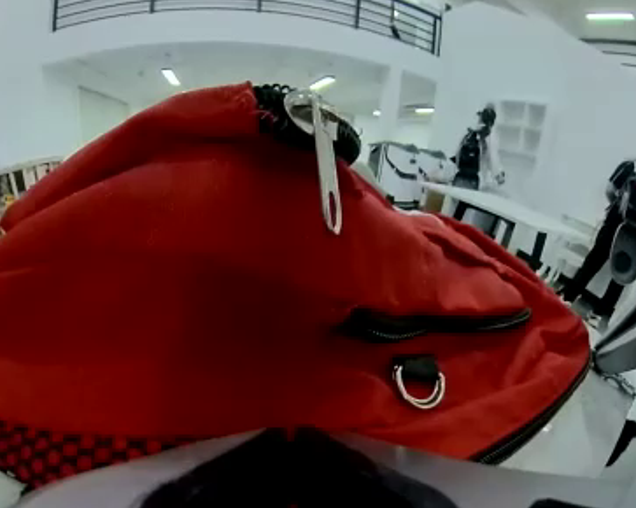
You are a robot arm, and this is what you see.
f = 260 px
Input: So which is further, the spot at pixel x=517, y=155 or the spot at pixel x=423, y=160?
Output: The spot at pixel x=423, y=160.
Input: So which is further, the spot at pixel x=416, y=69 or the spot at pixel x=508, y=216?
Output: The spot at pixel x=416, y=69.
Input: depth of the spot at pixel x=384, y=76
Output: 14.7 feet.
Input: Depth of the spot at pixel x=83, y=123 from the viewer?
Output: 12.6 feet.
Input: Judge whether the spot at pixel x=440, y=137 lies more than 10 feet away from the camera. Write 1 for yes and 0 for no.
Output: 1
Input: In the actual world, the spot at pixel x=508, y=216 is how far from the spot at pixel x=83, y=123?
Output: 21.0 feet.
